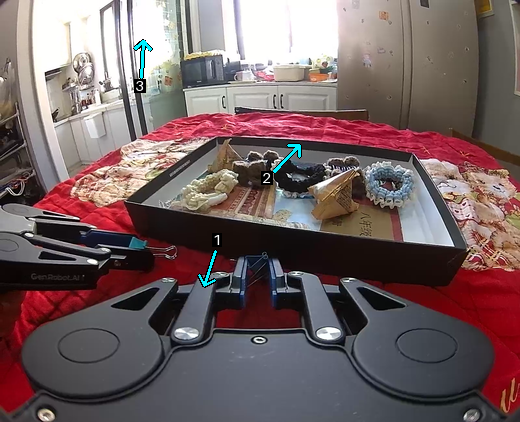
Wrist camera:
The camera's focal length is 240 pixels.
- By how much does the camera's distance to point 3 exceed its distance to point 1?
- 146.7 centimeters
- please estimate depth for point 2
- 35.5 centimeters
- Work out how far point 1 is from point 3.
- 227.1 centimeters
